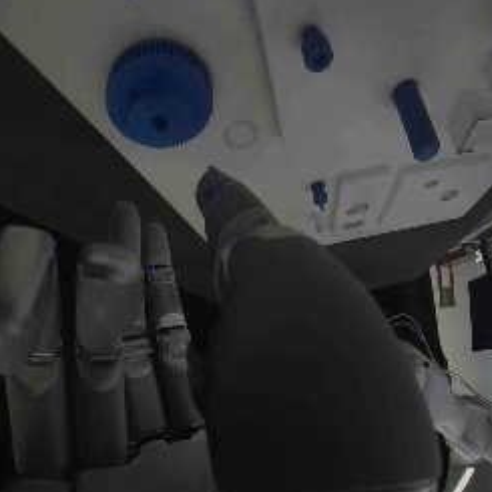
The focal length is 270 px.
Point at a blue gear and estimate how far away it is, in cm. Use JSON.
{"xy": [159, 91], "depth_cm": 12.0}
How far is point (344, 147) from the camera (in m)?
0.19
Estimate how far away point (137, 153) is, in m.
0.19
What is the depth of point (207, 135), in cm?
17.8
